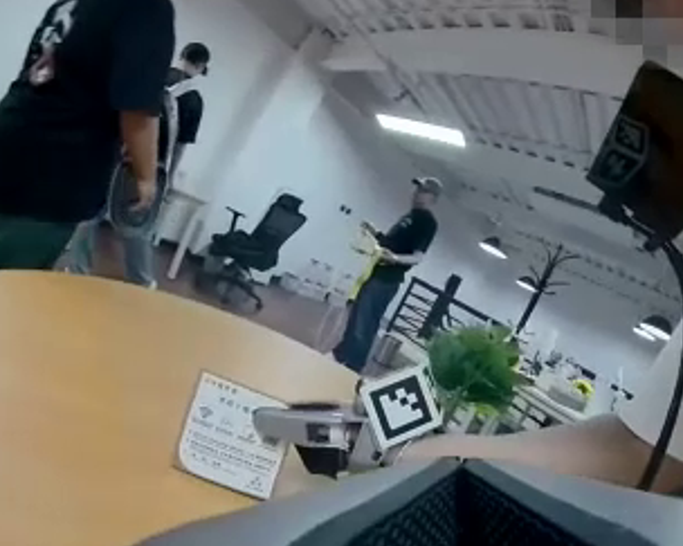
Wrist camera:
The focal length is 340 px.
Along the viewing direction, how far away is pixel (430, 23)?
2.685 m
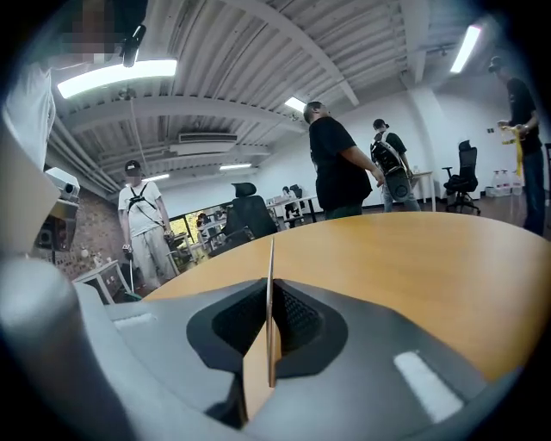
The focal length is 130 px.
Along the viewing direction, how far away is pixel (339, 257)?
0.291 m
